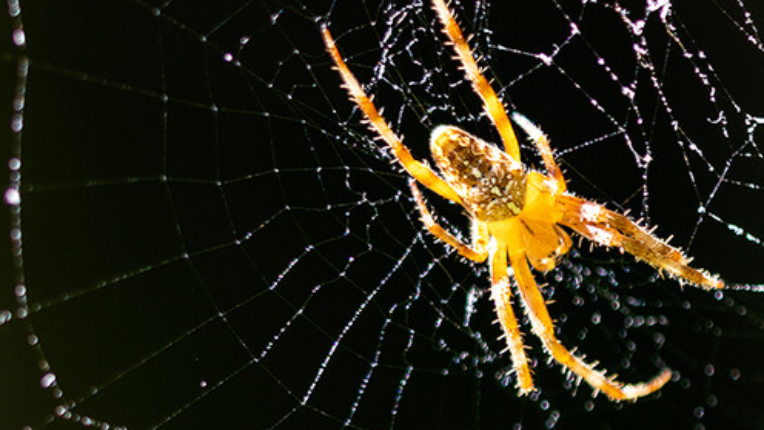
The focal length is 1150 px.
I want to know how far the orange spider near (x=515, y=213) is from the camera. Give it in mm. 66 millimetres
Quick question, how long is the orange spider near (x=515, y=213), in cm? 2.8 centimetres
